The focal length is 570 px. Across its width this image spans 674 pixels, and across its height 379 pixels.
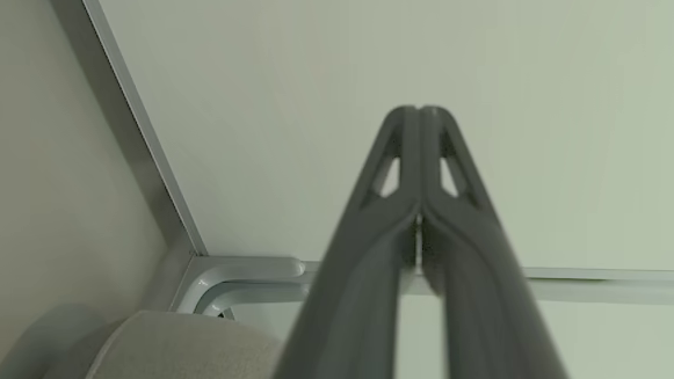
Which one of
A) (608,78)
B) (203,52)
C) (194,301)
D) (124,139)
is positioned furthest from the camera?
(194,301)

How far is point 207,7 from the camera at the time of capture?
628 millimetres

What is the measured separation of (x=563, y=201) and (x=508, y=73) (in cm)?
21.9

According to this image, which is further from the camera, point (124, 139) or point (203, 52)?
point (124, 139)

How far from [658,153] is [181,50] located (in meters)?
0.588

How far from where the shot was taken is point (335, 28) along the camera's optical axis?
0.615 m

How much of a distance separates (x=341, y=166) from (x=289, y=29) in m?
0.209

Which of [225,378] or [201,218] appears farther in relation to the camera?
[201,218]

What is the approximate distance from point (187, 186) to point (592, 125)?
0.557 meters

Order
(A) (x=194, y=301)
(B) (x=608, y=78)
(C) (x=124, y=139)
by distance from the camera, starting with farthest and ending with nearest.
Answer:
(A) (x=194, y=301), (C) (x=124, y=139), (B) (x=608, y=78)

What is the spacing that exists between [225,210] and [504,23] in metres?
0.493

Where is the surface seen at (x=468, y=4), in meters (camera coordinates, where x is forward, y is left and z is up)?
(0.559, -0.138, 0.194)

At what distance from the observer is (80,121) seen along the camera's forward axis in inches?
29.73

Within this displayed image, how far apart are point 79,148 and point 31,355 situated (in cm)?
24.6

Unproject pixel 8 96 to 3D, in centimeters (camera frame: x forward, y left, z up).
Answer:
(64.1, 35.7, 10.3)

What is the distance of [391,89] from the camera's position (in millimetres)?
657

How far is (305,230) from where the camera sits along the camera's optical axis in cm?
86.3

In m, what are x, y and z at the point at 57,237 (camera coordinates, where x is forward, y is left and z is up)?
(0.737, 0.336, -0.054)

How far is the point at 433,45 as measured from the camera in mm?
605

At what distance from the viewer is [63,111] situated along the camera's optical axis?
726 millimetres

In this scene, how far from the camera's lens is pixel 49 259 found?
726 millimetres

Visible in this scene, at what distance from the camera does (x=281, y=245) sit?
0.899m

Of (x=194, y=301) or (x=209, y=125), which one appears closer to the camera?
(x=209, y=125)
